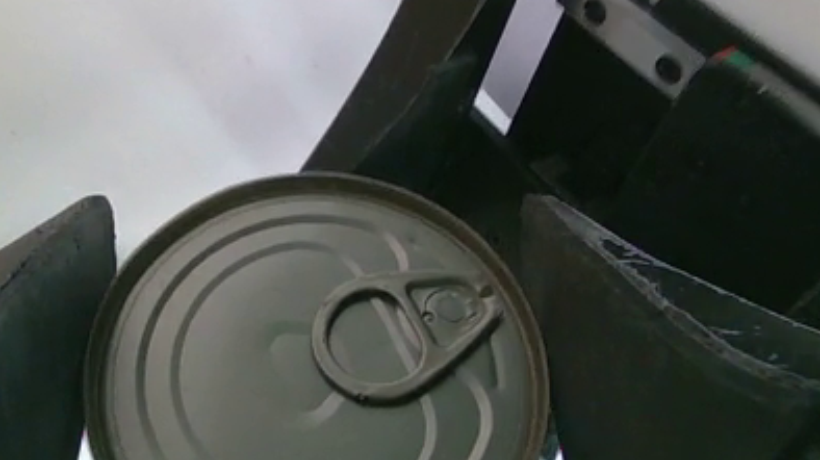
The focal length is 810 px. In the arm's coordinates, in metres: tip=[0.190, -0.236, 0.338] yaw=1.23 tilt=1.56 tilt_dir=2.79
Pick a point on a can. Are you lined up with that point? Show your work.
Can: at (319, 388)
Going straight down, the gripper lands at: (316, 221)
Error right in the picture ≈ -0.001 m
Error up in the picture ≈ -0.033 m
Picture right, in the arm's axes = (cos(yaw), sin(yaw)) = (cos(1.23), sin(1.23)) = (0.334, 0.942)
Picture up, in the arm's axes = (-sin(yaw), cos(yaw)) = (-0.942, 0.334)
Move = error right · picture right + error up · picture up = -0.001 · (0.334, 0.942) + (-0.033) · (-0.942, 0.334) = (0.031, -0.012) m
Goal = tip + move = (0.190, -0.236) + (0.031, -0.012) = (0.221, -0.248) m
Distance to move = √(0.031² + (-0.012)²) = 0.033 m
Lined up (within 0.02 m)? 0.033 ≥ 0.02, so no
